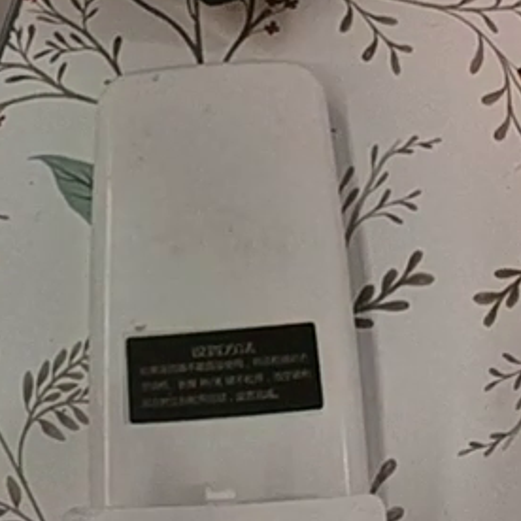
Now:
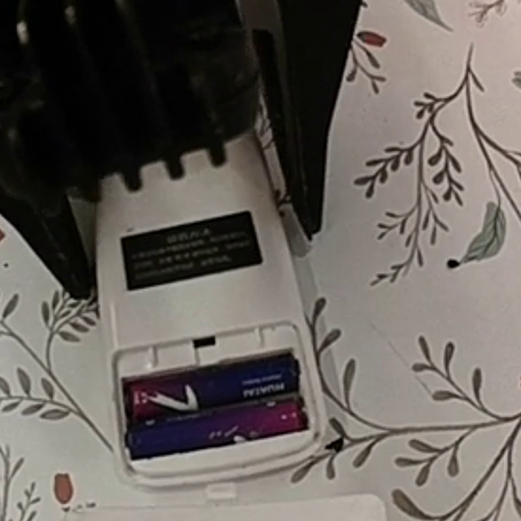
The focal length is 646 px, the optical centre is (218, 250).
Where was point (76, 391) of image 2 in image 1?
[48, 506]
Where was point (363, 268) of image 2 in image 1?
[455, 430]
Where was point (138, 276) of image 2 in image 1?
[146, 403]
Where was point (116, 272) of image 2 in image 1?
[116, 386]
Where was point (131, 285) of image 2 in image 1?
[134, 416]
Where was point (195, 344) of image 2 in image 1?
hidden
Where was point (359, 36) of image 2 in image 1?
[520, 73]
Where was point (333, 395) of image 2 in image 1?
out of view
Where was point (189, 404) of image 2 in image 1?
out of view
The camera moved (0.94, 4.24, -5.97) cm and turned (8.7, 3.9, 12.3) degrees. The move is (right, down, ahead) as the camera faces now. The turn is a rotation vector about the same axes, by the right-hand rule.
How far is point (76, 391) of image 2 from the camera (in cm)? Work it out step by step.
In image 1: (48, 506)
Lens distortion: too large to triangulate
Depth by eye ≈ 17.7 cm
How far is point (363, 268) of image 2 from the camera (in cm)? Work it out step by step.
In image 1: (455, 430)
Lens distortion: too large to triangulate
Depth by eye ≈ 18.8 cm
